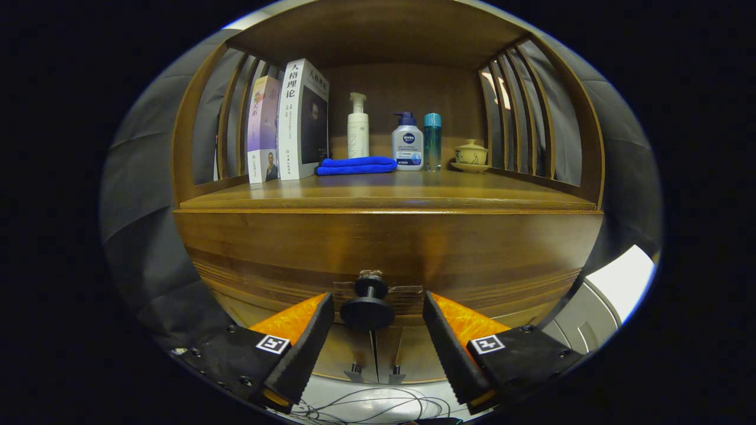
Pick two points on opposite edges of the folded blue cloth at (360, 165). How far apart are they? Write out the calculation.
Physical span ≈ 13.4 cm
Endpoints: (317, 167), (397, 164)
Apparent span = √((397 − 317)² + (167 − 164)²) = 80 px
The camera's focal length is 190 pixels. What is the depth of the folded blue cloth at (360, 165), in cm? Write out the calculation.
Distance = focal length × physical span ÷ apparent span = 190 × 13.4 ÷ 80 = 31.8 cm
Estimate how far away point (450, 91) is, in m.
0.373
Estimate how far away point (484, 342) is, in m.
0.062
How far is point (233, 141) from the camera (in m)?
0.247
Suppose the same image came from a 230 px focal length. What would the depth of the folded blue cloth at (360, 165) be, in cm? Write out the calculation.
Distance = focal length × physical span ÷ apparent span = 230 × 13.4 ÷ 80 = 38.5 cm
